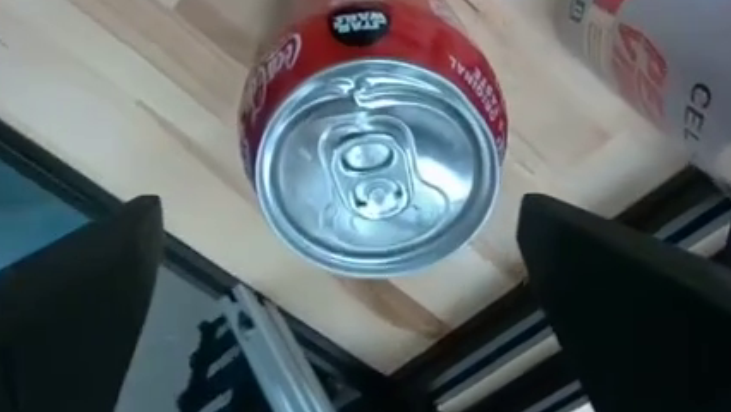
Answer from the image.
Operator: Taking error as where the robot ended minus where it should be, in image x increasing rightward: if it should be at the red cola can located at column 374, row 107 but ended at the white can located at column 706, row 23, is the error positive or negative?
Robot: Positive
Operator: If the image is revealed gradually from the bottom up, which of the white can located at column 706, row 23 or the red cola can located at column 374, row 107 appears first?
Robot: The red cola can
Operator: Which edge should a side-to-side scan start from, left or right, if the red cola can located at column 374, row 107 is meant to come after the white can located at column 706, row 23?
Robot: Right
